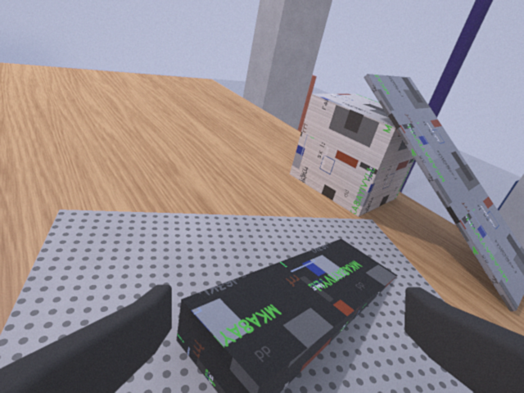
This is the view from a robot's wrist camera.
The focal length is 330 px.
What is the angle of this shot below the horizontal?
29 deg.
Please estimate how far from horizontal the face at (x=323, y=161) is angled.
90 deg.
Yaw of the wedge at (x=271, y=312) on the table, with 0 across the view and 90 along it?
46 deg.
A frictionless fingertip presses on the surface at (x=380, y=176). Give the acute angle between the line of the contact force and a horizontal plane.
0 deg.
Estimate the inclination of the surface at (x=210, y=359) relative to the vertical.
0 deg.
